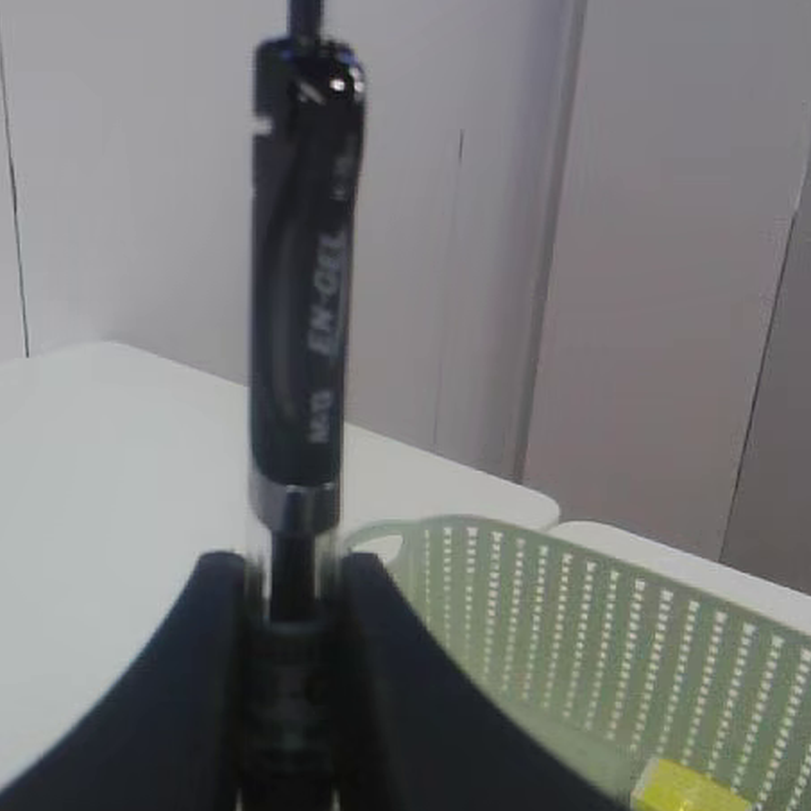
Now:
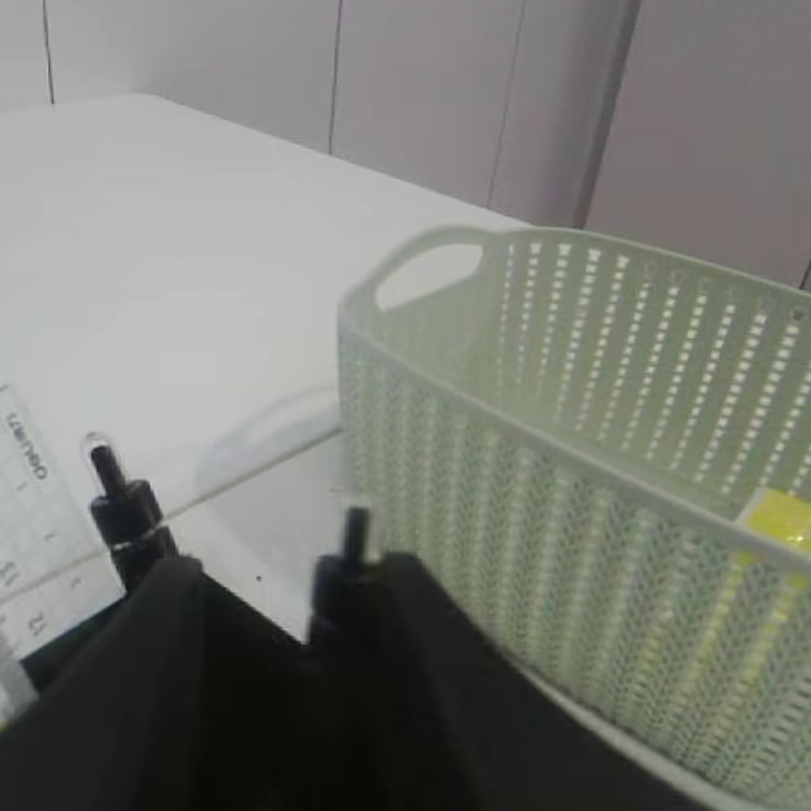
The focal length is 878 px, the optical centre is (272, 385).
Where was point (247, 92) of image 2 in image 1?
[205, 326]
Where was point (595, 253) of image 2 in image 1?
[497, 535]
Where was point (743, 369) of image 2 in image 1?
[632, 639]
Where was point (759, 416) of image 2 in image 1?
[651, 680]
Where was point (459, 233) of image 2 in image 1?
[379, 528]
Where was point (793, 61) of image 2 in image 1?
[699, 263]
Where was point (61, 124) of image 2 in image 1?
[35, 375]
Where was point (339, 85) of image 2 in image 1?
hidden
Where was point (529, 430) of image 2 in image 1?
hidden
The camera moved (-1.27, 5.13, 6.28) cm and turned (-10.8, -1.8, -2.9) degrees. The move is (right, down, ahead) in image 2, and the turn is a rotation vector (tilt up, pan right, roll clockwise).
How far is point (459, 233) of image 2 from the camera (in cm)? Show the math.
Same point in image 1: (379, 528)
Lens distortion: small
Corrected for the turn = (379, 528) rotated by (10.8, 1.8, 2.9) degrees = (402, 367)
Parallax in y = 367 − 233 = 134 px
Pixels from centre = 367 − 385 = -18 px
Depth = (focal length × move down − pixels from centre × move ahead) / parallax = (878 × 5.13 − (-18) × 6.28) / 134 = (4504.14 − (-113.04)) / 134 = 4617.18 / 134 = 34.5 cm
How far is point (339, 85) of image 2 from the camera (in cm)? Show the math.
Same point in image 1: hidden, so can't triangulate
Estimated depth ≈ 110.4 cm
